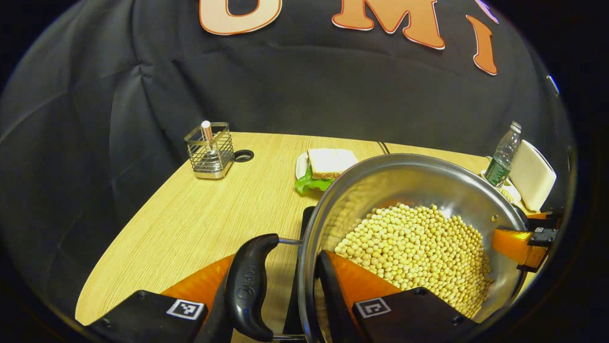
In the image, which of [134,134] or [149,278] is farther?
[134,134]

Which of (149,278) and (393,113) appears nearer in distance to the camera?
(149,278)

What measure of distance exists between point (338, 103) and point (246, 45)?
344 millimetres

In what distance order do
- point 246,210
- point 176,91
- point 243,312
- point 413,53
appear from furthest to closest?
point 176,91
point 413,53
point 246,210
point 243,312

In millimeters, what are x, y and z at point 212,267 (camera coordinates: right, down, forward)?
(-59, 74, 106)

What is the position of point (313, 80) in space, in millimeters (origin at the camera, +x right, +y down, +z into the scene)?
(35, -302, 519)

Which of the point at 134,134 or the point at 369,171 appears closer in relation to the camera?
the point at 369,171

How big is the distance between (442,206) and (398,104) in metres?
0.45

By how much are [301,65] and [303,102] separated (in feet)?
0.44

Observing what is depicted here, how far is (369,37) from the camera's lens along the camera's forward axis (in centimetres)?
40.3

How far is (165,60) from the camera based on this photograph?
1.432 feet

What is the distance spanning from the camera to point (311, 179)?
39.9 centimetres

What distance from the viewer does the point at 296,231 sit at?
1.032 ft

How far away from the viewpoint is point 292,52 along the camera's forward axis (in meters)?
0.46

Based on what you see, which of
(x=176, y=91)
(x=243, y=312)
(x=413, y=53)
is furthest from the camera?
(x=176, y=91)

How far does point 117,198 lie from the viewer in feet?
1.42

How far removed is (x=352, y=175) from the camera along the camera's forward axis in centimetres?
18.4

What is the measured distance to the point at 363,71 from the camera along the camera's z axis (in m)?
0.48

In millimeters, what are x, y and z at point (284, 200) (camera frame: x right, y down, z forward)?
(-39, 65, 378)

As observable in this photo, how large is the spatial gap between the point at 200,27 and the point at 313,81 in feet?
1.37

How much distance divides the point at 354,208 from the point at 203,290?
169mm

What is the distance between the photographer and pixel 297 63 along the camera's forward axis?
19.04 inches

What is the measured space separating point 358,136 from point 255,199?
1.430 feet
